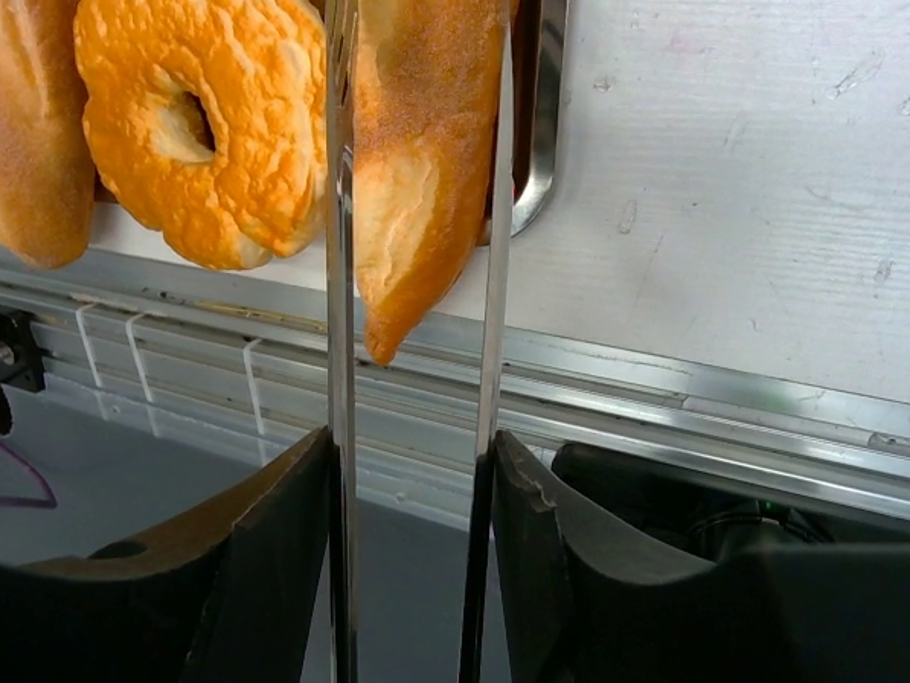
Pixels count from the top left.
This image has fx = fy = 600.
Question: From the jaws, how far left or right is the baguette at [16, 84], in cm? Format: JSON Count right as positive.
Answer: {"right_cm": -19.1}

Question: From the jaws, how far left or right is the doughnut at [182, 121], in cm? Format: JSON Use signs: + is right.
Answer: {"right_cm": -11.2}

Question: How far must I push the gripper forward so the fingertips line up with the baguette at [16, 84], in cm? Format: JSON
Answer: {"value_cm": 19.5}

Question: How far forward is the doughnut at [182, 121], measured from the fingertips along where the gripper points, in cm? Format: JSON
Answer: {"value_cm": 18.0}

